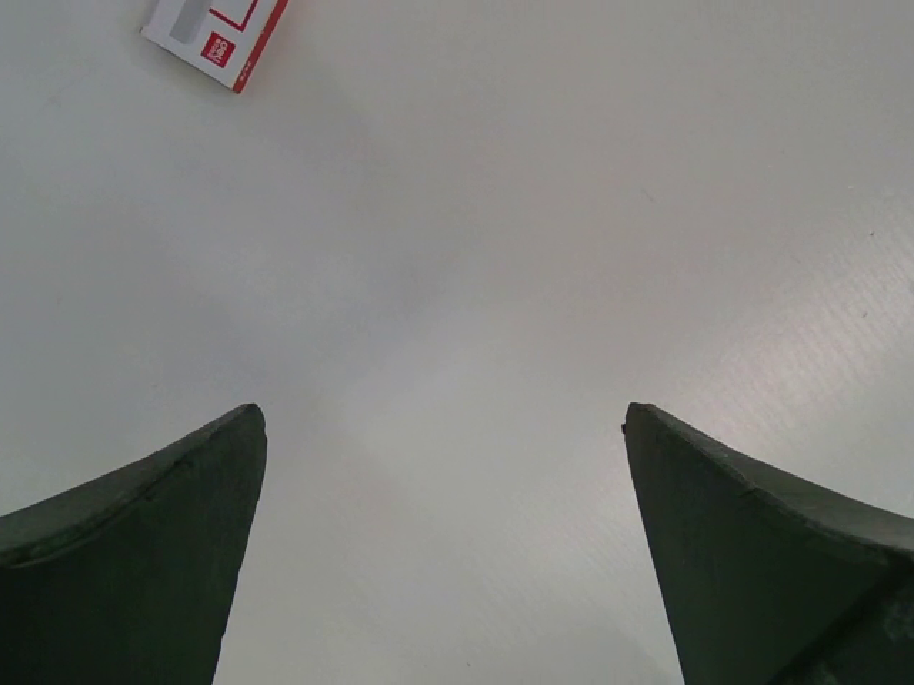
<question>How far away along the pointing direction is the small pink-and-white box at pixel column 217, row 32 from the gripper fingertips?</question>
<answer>About 0.156 m.</answer>
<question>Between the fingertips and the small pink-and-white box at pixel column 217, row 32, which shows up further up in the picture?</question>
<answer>The small pink-and-white box at pixel column 217, row 32.</answer>
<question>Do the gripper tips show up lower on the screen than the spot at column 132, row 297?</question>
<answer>Yes.</answer>
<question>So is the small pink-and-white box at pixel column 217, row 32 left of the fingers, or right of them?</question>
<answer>Left.</answer>
